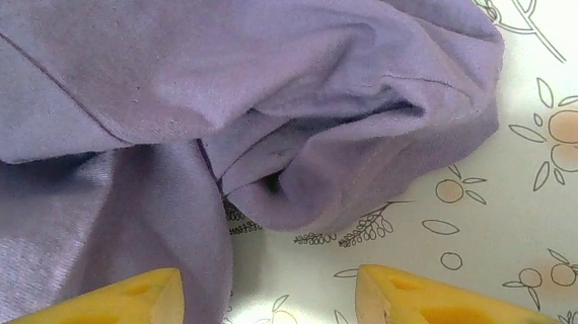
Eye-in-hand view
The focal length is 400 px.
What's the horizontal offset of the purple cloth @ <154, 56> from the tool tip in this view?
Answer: Left by 32 millimeters.
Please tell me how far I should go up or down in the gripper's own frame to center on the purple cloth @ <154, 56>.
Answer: Up by 44 millimeters.
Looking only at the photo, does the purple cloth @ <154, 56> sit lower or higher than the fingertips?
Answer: Higher.
